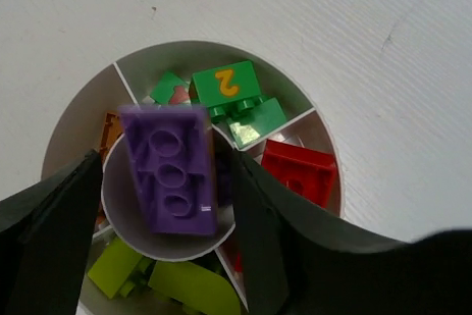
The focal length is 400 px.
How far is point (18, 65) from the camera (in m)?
0.325
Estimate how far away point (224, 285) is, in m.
0.190
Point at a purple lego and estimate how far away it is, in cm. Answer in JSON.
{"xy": [167, 138], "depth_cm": 14.5}
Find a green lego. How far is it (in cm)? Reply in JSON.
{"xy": [197, 287], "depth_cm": 19.2}
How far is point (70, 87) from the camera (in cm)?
31.4
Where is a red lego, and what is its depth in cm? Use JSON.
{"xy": [306, 170], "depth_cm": 17.8}
